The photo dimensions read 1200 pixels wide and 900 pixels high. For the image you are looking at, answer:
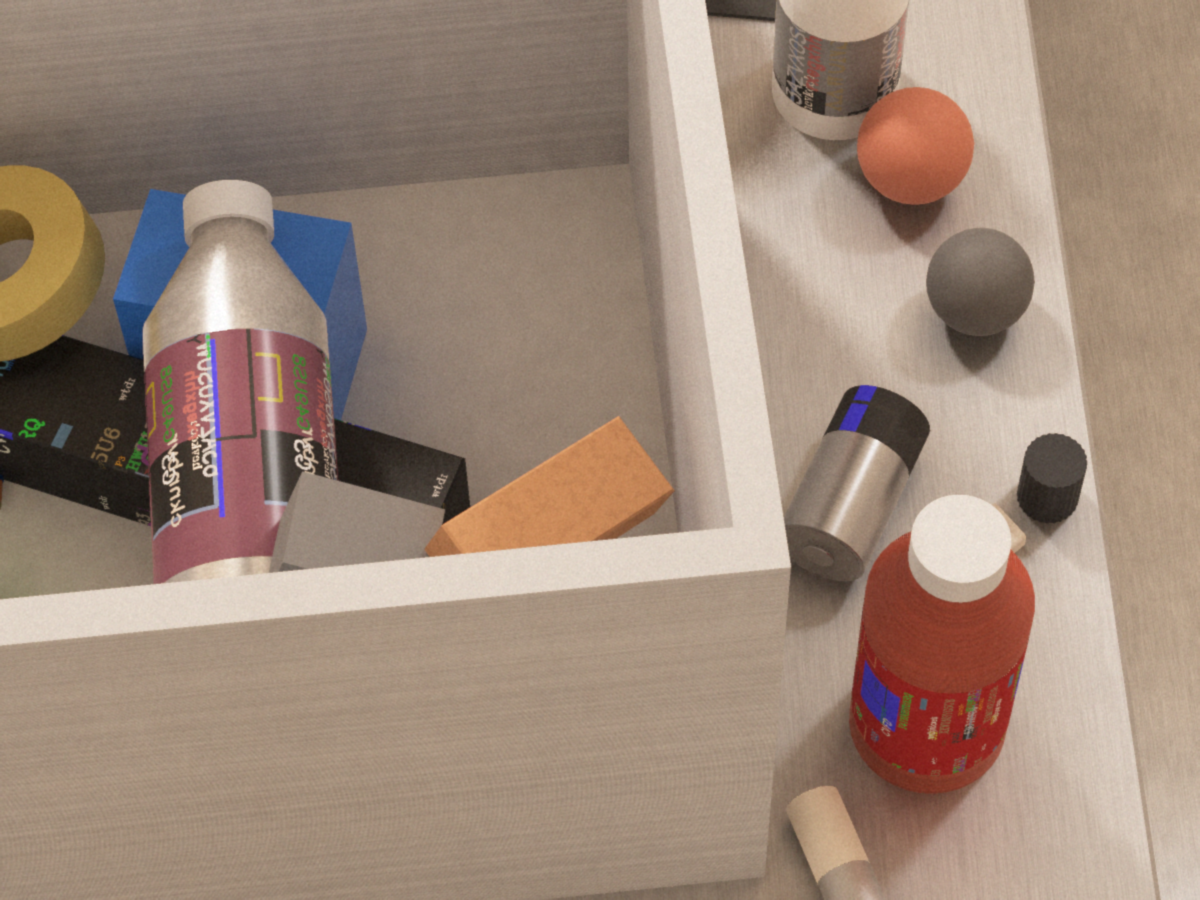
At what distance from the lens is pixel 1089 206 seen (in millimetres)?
2190

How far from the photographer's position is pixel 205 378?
3.259 feet

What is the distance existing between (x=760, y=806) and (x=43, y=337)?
29.7 cm

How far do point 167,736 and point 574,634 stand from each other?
4.86 inches

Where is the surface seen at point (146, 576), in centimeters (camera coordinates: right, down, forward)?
(-15.7, 4.4, 108.1)

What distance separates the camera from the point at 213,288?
39.62 inches

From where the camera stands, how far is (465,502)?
1.08 meters

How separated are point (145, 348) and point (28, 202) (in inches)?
3.64

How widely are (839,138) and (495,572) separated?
386 millimetres

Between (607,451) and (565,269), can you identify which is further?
(565,269)

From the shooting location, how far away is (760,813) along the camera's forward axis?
97.9 cm

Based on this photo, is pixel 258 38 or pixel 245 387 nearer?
pixel 245 387

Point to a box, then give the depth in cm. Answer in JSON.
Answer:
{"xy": [564, 499], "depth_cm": 94.5}

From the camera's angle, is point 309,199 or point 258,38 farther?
point 309,199

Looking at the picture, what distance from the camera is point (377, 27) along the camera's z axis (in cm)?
107.8

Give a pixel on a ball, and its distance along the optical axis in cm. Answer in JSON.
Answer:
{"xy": [980, 281], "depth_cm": 109.8}

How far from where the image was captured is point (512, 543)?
3.062ft

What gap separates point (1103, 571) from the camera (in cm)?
108.0

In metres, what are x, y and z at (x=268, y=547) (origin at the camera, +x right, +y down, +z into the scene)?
(-0.103, 0.030, 0.969)
